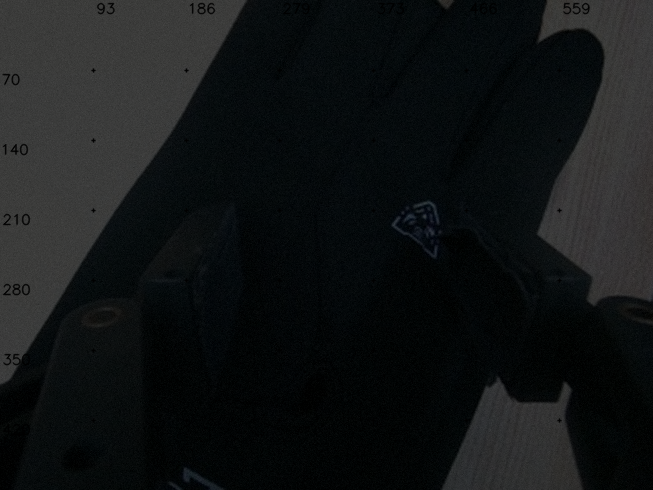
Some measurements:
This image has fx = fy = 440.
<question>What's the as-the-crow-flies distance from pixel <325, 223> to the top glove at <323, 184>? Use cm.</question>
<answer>0.9 cm</answer>
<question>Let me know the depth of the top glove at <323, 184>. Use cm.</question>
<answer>10.2 cm</answer>
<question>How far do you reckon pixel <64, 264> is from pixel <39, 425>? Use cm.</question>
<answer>8.3 cm</answer>
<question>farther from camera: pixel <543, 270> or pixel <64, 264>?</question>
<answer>pixel <64, 264></answer>
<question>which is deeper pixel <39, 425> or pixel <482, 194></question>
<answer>pixel <482, 194></answer>
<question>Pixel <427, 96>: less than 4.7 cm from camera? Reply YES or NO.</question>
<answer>NO</answer>
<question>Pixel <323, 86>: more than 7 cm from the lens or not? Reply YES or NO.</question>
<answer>YES</answer>
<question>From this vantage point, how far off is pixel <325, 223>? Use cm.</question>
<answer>10.1 cm</answer>
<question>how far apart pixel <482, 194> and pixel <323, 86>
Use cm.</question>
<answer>4.6 cm</answer>
